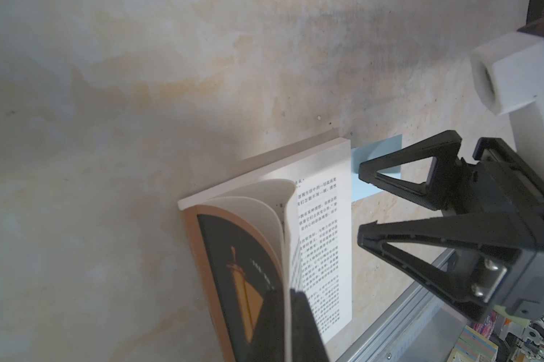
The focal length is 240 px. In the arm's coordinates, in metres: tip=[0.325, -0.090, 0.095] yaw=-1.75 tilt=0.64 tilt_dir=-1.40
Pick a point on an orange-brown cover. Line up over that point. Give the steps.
Orange-brown cover: at (222, 260)
Where the gripper would land: (215, 222)
Error right in the picture ≈ 0.001 m
Error up in the picture ≈ -0.022 m
Picture right, in the arm's axes = (cos(yaw), sin(yaw)) = (cos(-1.75), sin(-1.75)) = (-0.178, -0.984)
Picture up, in the arm's axes = (-sin(yaw), cos(yaw)) = (0.984, -0.178)
Move = error right × picture right + error up × picture up = 0.001 × (-0.178, -0.984) + (-0.022) × (0.984, -0.178) = (-0.022, 0.003) m
Target = tip + move = (0.325, -0.090) + (-0.022, 0.003) = (0.303, -0.087) m
Distance to move = √((-0.022)² + 0.003²) = 0.022 m
Lined up before the move (within 0.02 m)? 0.022 ≥ 0.02, so no
